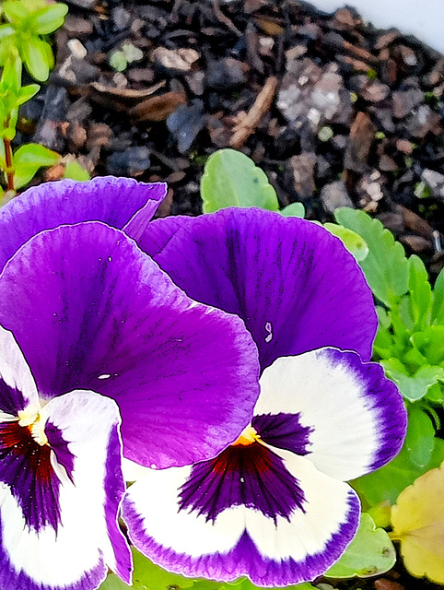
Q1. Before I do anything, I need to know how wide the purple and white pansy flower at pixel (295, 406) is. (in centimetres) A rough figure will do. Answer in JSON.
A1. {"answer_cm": 6}

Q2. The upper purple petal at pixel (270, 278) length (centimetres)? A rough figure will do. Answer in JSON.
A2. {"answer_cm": 4}

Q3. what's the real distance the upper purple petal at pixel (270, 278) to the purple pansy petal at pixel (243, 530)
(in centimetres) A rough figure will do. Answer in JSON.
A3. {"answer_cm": 4}

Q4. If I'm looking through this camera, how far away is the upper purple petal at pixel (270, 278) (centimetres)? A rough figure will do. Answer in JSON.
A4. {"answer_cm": 20}

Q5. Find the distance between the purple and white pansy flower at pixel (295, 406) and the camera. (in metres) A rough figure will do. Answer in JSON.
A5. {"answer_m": 0.21}

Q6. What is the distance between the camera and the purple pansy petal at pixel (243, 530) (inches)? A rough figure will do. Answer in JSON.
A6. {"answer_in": 8}

